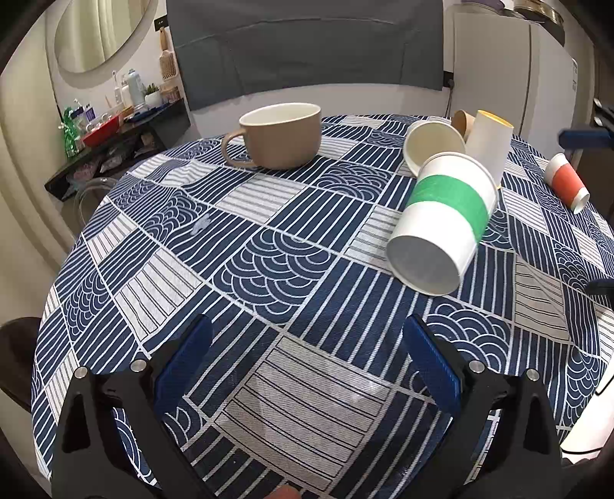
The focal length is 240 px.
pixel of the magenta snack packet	not in view
the spot at pixel x=478, y=175 camera depth (millimeters)	127
farther from camera (the spot at pixel x=226, y=270 vs the beige mug)	beige mug
yellow-rimmed white cup (x, y)	x=489, y=146
camera range to the green-banded paper cup (millimeters)	117
proximity winner the spot at pixel x=425, y=292 vs the spot at pixel x=435, y=111	spot at pixel x=425, y=292
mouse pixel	not in view
